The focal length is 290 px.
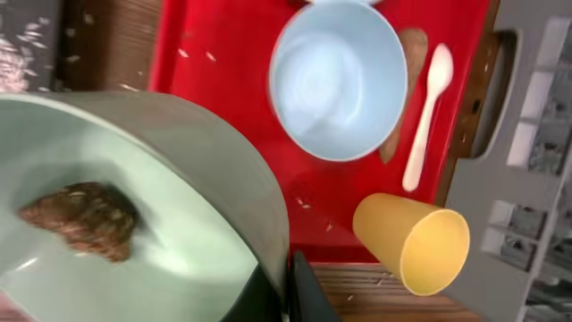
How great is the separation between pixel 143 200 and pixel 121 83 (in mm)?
124

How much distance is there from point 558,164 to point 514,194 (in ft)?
0.148

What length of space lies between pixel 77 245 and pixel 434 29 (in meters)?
0.344

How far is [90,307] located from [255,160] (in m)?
0.095

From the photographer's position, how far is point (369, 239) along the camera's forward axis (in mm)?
270

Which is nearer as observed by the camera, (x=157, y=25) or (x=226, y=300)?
(x=226, y=300)

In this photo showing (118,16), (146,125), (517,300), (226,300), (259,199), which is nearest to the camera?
(146,125)

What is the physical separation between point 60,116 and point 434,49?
1.067 ft

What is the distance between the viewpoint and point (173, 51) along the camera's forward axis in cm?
21.4

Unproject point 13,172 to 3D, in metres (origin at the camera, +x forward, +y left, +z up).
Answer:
(0.098, 0.093, -0.003)

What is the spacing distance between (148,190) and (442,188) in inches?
13.18

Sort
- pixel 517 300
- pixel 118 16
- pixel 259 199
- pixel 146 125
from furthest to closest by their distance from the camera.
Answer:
pixel 517 300 → pixel 118 16 → pixel 259 199 → pixel 146 125

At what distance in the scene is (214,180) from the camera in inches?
2.74

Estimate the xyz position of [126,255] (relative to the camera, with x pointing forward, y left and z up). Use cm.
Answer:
(13.0, 7.2, -4.2)

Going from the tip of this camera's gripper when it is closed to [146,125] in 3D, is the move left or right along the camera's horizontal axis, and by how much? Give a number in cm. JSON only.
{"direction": "left", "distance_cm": 3.0}

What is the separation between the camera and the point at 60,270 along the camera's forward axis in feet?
0.380

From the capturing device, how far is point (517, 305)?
0.275 m

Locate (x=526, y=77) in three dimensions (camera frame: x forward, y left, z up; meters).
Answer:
(0.295, -0.247, 0.087)

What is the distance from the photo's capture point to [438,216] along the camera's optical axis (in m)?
0.251

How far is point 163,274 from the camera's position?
0.438 feet

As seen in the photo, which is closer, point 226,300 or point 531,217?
point 226,300

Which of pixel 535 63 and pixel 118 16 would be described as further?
pixel 535 63

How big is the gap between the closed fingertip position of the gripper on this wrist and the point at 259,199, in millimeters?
25

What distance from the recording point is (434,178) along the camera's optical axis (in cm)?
32.1

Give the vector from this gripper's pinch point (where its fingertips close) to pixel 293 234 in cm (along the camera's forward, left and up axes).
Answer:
(18.2, -0.8, -3.6)

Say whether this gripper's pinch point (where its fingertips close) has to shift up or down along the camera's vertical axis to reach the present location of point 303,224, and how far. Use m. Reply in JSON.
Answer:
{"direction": "down", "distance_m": 0.026}

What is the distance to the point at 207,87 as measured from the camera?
229mm
